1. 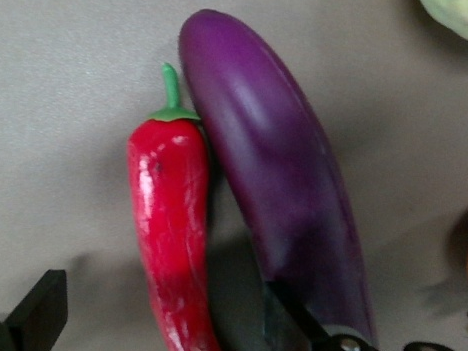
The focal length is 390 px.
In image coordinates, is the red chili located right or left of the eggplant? left
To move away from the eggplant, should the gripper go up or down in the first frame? down
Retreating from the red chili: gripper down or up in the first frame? down
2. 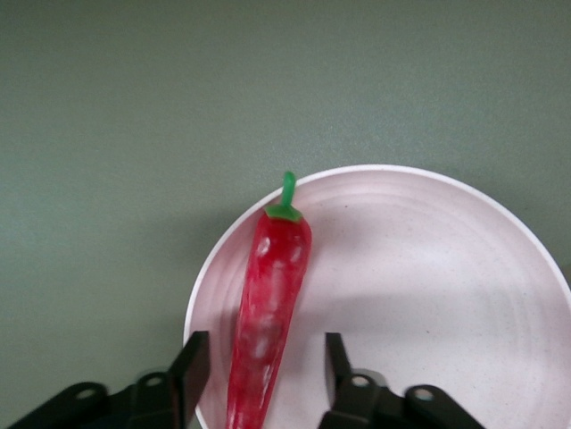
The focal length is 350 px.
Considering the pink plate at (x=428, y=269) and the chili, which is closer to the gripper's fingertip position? the chili
